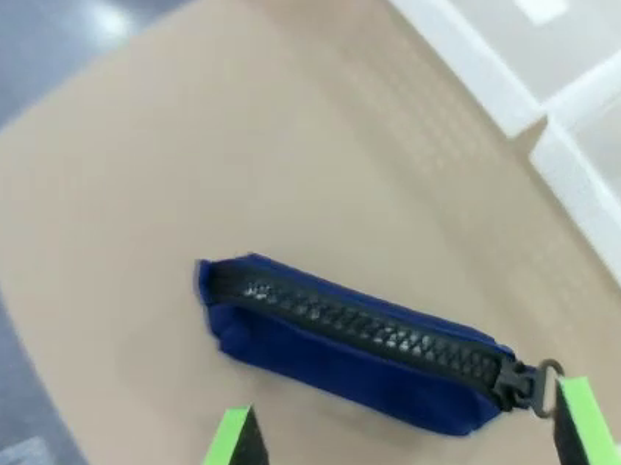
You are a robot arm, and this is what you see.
real distance the pouch @ x=350, y=345 to the point at x=116, y=399:
20.2 cm
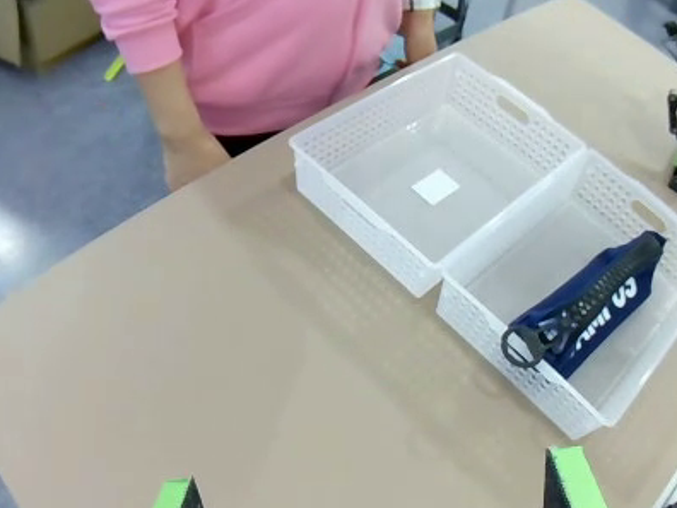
real distance the point at x=501, y=252 to the pouch @ x=582, y=303:
14.3 cm
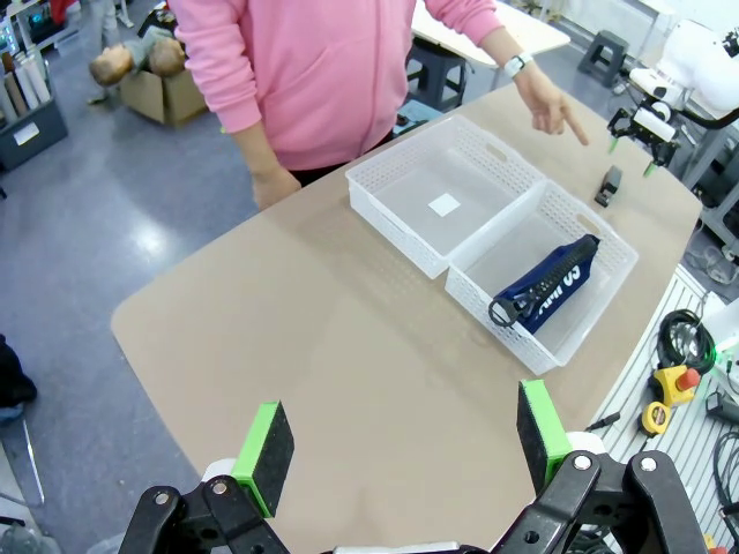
real distance the point at x=344, y=77 to the black stapler @ x=609, y=184:
56.4 cm
